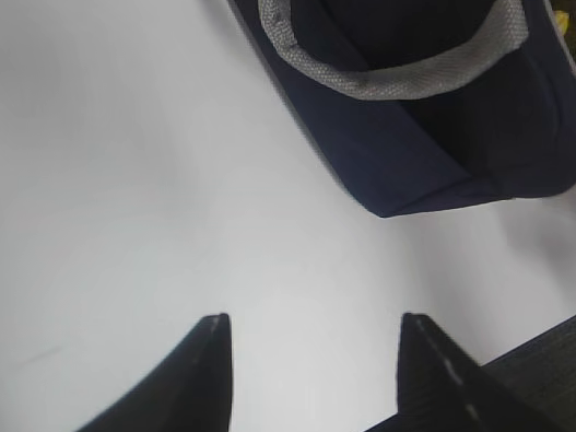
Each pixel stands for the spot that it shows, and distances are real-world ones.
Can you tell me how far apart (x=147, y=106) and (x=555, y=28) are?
10.55 inches

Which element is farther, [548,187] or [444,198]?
[444,198]

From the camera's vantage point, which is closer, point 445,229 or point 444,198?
point 444,198

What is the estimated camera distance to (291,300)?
1.344ft

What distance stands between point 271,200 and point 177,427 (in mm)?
327

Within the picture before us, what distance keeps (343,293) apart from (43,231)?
22.1 cm

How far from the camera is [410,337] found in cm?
10.3

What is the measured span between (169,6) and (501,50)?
254 millimetres

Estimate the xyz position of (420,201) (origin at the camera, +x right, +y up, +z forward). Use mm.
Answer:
(88, 10, 358)

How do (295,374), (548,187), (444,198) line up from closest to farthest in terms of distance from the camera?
(548,187), (444,198), (295,374)

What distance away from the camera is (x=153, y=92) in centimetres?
38.4

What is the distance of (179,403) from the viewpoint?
83 mm

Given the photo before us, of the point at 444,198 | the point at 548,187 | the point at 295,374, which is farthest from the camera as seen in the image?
the point at 295,374

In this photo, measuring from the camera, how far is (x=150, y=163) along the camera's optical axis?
0.386 metres

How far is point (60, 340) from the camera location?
0.379 meters

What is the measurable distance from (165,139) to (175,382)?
31.7 centimetres

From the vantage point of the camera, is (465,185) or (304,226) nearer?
(465,185)

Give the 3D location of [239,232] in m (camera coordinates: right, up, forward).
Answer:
(-0.036, -0.012, 0.400)

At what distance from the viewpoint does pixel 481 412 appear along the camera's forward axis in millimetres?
77

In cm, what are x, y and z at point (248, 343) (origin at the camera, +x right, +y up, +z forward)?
(-2.9, -9.6, 40.5)

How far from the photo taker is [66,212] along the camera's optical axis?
37.6 centimetres

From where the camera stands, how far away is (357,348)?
42.1 cm
